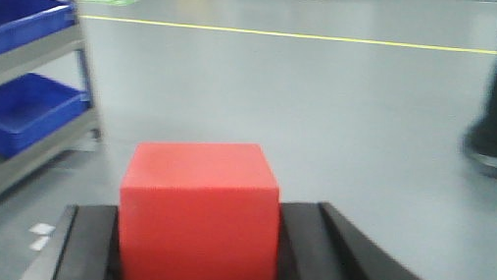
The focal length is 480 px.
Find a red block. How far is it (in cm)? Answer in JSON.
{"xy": [200, 205], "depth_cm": 9.6}
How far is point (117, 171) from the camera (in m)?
2.053
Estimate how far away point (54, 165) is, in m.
2.129
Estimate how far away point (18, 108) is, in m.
2.200
